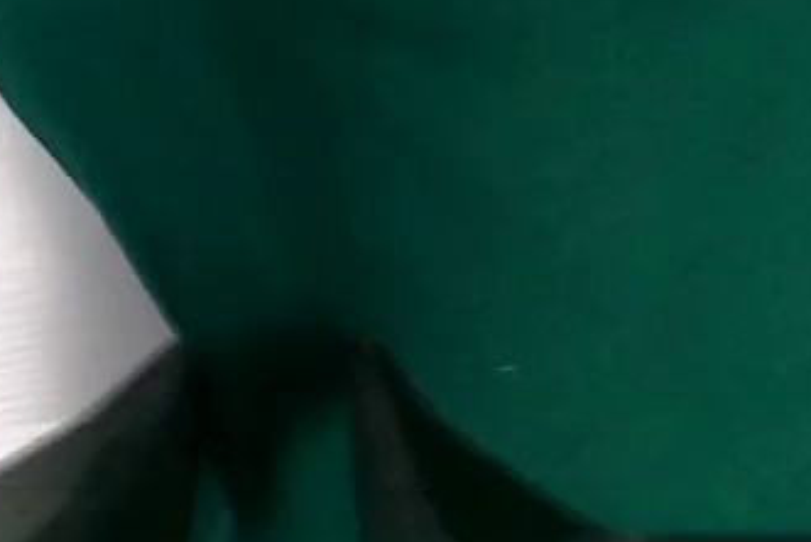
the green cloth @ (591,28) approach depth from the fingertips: 3 cm
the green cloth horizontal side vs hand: right
